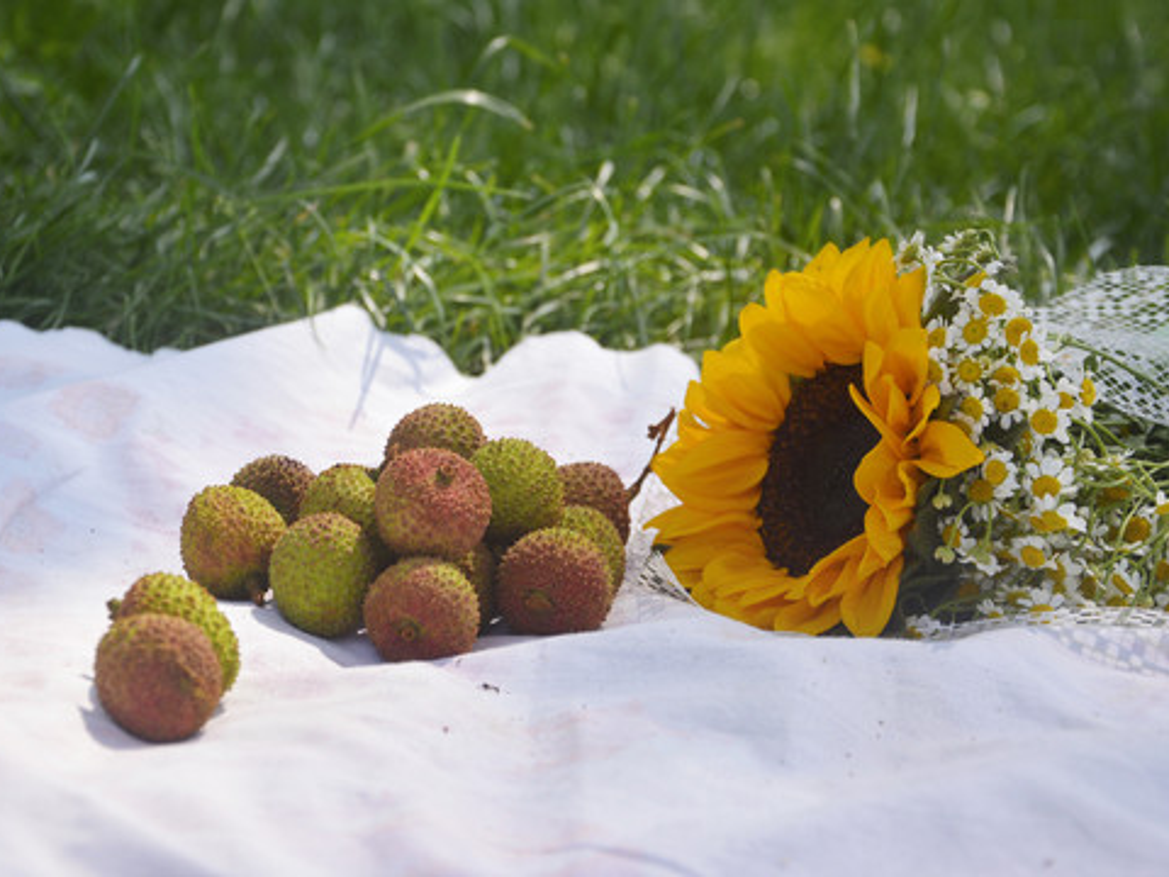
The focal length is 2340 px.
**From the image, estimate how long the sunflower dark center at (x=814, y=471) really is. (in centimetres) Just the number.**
6.1

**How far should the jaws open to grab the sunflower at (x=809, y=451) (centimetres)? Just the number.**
11.4

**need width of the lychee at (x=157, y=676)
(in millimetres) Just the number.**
33

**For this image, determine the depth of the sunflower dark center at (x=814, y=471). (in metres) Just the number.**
0.673

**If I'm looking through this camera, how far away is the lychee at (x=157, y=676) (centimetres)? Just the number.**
56.1

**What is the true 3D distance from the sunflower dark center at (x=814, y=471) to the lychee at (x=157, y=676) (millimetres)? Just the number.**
209

